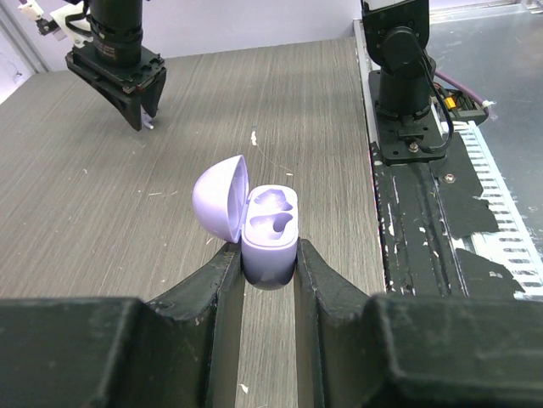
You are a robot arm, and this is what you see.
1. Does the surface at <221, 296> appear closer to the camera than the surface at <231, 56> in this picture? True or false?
True.
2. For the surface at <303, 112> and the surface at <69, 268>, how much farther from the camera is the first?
~12 cm.
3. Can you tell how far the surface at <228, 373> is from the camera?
~10 cm.
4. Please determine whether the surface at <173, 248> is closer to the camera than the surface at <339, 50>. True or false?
True.
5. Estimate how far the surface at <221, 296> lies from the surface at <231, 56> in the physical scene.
~64 cm.
